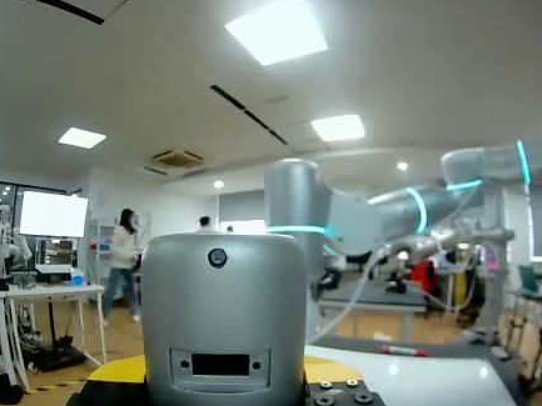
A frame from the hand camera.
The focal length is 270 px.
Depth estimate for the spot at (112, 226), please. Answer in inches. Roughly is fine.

approx. 169 in

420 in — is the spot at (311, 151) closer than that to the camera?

yep

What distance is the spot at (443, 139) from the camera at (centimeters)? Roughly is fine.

approx. 328 cm

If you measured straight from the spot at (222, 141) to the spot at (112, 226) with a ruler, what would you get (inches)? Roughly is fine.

approx. 103 in

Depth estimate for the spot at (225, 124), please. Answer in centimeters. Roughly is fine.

approx. 332 cm

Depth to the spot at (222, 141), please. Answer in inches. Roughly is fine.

approx. 151 in

